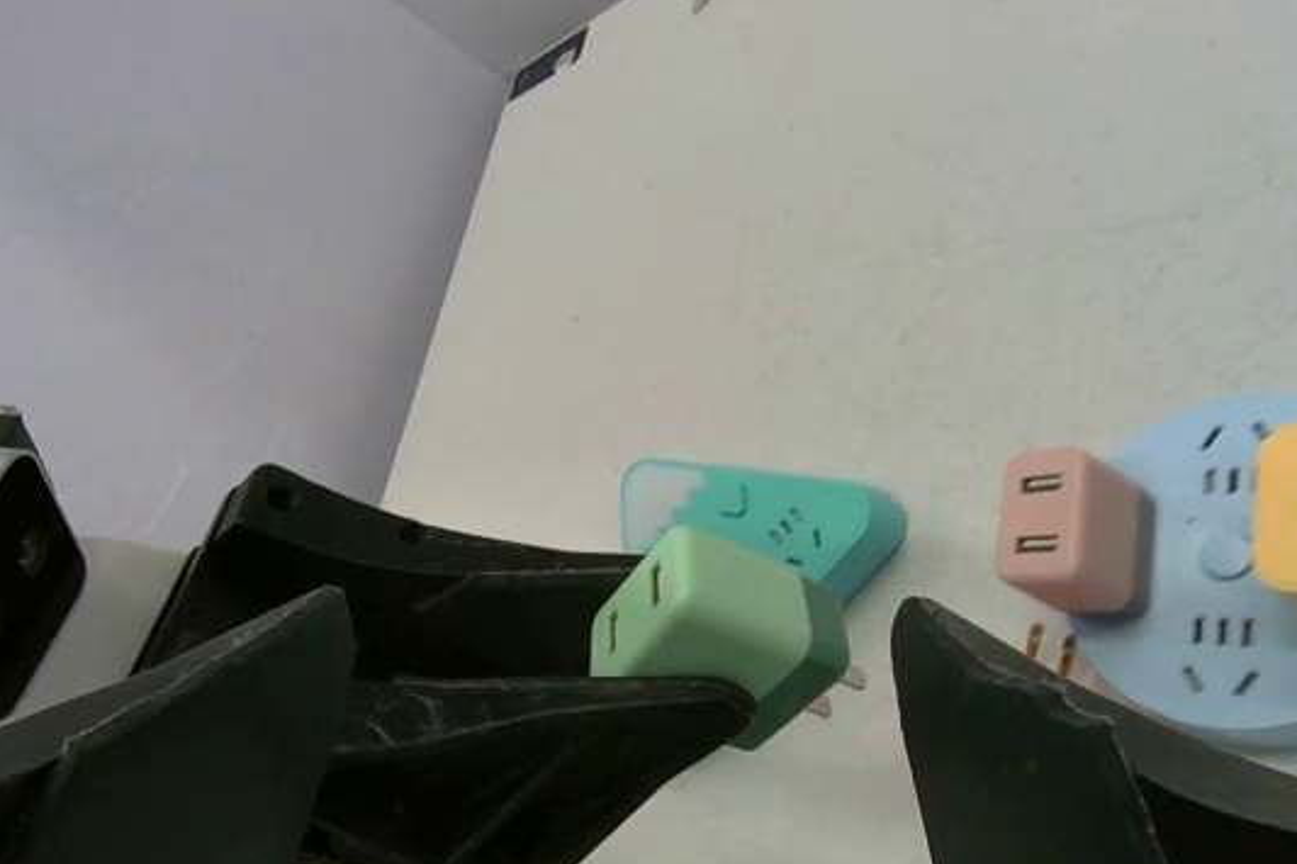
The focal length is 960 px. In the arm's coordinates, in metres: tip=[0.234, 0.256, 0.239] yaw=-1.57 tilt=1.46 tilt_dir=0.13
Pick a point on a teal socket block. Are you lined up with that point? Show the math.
Teal socket block: at (777, 519)
Spot straight below the gripper: (1198, 823)
Gap right in the image ≈ -0.119 m
Gap up in the image ≈ 0.134 m
Image right, in the arm's axes = (cos(yaw), sin(yaw)) = (cos(-1.57), sin(-1.57)) = (0.001, -1.000)
Image up, in the arm's axes = (-sin(yaw), cos(yaw)) = (1.000, 0.001)
Move = gap right * image right + gap up * image up = -0.119 * (0.001, -1.000) + 0.134 * (1.000, 0.001) = (0.134, 0.119) m
New position = tip + move = (0.234, 0.256) + (0.134, 0.119) = (0.368, 0.375) m
Length of the move = sqrt(0.134^2 + 0.119^2) = 0.179 m
Lined up (within 0.02 m)? 0.179 >= 0.02, so no
